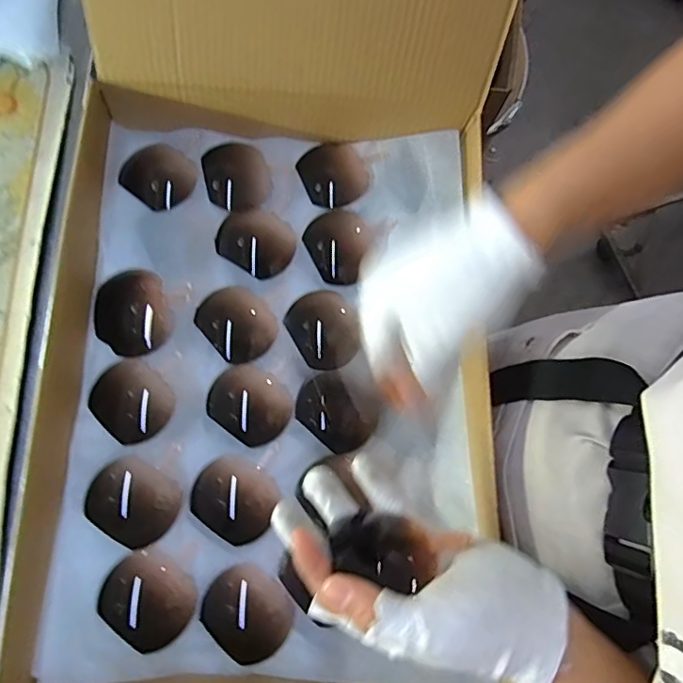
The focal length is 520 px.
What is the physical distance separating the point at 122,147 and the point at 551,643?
47.4 centimetres

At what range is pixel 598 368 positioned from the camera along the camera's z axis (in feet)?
1.130

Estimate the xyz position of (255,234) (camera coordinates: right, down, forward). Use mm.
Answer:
(-78, -96, 472)

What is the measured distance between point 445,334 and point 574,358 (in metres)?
0.135

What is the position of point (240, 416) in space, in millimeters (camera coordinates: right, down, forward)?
(-86, 64, 440)

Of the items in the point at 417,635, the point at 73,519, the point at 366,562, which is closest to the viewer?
the point at 417,635

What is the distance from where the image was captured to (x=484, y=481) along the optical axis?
37.6 centimetres

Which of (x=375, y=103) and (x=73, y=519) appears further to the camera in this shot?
(x=375, y=103)

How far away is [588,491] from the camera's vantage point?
31.6cm

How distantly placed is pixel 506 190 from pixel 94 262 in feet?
4.490

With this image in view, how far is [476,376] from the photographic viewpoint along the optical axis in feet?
1.325

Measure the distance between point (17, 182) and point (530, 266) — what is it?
374mm

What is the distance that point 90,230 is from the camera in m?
0.421

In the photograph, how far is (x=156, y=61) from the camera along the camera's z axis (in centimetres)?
40.8

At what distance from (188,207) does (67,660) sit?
1.144 ft

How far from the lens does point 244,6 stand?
0.389 m

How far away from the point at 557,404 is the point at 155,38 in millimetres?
398

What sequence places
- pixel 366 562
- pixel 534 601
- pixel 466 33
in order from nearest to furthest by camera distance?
1. pixel 534 601
2. pixel 366 562
3. pixel 466 33

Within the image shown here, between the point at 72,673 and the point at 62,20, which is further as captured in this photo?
the point at 62,20

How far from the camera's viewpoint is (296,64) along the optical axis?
0.418 m

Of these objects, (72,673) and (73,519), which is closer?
(72,673)

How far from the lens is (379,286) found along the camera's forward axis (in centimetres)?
30.9

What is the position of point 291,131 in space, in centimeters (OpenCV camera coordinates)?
(-4.6, -18.7, 47.0)
